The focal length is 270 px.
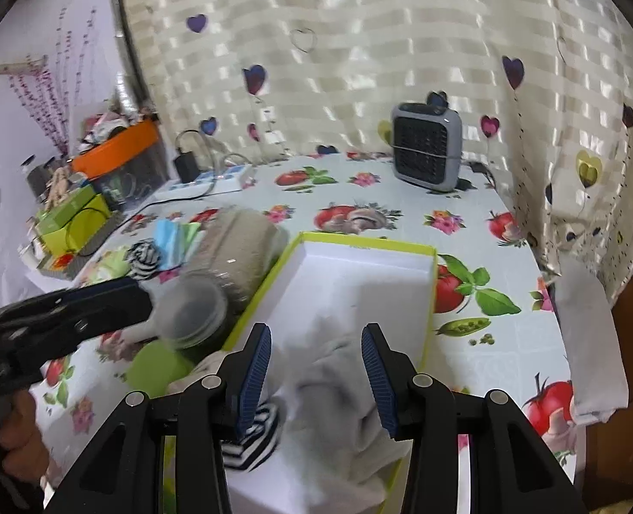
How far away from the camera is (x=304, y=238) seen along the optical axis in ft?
0.984

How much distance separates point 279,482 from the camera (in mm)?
136

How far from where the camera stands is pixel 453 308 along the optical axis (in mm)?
226

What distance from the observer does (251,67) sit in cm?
42.1

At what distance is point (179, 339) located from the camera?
0.595 feet

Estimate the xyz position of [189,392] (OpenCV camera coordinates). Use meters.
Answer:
(-0.039, 0.041, 0.067)

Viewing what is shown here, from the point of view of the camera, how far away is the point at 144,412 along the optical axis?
0.181 ft

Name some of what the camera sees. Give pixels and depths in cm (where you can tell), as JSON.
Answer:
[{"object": "grey sock", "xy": [337, 385]}, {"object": "striped sock ball", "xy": [143, 260], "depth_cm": 32.2}, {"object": "folded white cloth", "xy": [591, 337]}]

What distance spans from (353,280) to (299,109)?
0.395 metres

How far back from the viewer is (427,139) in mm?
335

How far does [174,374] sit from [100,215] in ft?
2.011

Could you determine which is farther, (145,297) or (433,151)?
(433,151)

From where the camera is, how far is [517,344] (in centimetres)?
17.8

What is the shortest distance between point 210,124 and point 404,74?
0.443 metres

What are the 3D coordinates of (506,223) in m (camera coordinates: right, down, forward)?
(0.263, -0.049, 0.297)

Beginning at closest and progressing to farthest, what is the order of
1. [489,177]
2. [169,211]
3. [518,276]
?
[518,276] → [489,177] → [169,211]

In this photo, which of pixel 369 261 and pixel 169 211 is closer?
pixel 369 261

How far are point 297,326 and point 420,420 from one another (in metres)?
0.188
